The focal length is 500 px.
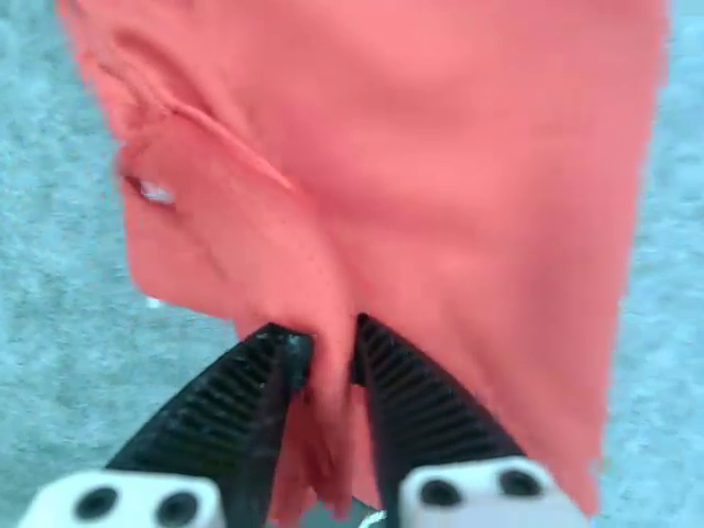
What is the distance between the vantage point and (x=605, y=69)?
0.134 meters

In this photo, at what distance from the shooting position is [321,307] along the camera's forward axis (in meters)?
0.129

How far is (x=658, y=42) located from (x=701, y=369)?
118mm

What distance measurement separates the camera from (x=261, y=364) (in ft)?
0.360

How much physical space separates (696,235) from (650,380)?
0.192 feet

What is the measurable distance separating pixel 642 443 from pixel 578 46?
157 millimetres

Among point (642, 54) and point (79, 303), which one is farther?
point (79, 303)

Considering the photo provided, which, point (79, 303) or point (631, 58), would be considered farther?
point (79, 303)

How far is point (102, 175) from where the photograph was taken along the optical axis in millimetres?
152

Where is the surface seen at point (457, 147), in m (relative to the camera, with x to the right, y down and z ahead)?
(0.031, -0.030, 0.137)

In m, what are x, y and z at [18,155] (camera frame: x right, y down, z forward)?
(-0.098, -0.030, 0.150)

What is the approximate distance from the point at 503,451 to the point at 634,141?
0.338ft

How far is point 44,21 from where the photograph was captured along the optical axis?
0.134m

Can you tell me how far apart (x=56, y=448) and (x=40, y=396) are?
0.029m

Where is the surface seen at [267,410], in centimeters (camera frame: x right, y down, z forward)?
(-1.5, 3.0, 9.7)

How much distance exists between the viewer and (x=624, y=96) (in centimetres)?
13.7

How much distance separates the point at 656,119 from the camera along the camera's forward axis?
5.53 inches

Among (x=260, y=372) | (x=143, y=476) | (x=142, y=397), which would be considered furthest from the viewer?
(x=142, y=397)

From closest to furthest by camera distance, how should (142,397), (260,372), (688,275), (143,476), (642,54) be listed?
(143,476) < (260,372) < (642,54) < (688,275) < (142,397)

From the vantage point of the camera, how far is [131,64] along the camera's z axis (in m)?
0.129

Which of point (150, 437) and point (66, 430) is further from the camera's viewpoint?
point (66, 430)

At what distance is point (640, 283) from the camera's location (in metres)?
0.164

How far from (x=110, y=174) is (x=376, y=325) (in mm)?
93
